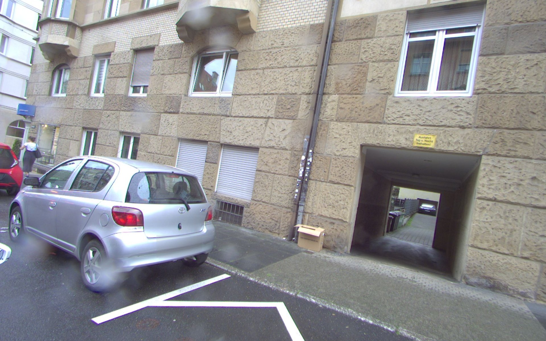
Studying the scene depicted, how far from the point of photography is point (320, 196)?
6.56 m

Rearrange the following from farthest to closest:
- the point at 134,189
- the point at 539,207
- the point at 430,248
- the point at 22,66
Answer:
the point at 22,66, the point at 430,248, the point at 539,207, the point at 134,189

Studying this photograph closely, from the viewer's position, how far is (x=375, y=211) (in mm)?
11654

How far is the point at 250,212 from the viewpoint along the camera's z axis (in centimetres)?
751

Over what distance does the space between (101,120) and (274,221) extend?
916 centimetres

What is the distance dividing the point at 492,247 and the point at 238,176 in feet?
19.3

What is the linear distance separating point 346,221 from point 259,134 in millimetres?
3158

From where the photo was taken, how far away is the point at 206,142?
28.7 ft

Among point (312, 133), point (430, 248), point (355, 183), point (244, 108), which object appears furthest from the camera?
point (430, 248)

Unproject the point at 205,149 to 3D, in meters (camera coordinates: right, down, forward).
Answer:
(-2.14, -0.84, 8.71)

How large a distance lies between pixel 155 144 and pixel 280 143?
4.99 meters

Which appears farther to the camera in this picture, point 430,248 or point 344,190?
point 430,248

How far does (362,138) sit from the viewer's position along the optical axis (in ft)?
20.3

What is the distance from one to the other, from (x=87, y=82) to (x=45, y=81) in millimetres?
4539

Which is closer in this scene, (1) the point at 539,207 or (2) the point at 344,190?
(1) the point at 539,207

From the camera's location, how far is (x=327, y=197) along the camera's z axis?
21.2 ft

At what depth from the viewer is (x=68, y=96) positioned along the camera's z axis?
13387mm

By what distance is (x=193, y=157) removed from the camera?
8957 mm

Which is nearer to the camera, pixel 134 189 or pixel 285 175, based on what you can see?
pixel 134 189

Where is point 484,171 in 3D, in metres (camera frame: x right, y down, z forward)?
(3.78, -0.12, 5.04)

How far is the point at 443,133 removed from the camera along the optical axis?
5.40m

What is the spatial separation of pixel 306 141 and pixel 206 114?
3630 millimetres

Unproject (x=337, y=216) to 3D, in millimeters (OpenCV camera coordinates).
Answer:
(1425, 832, 6297)
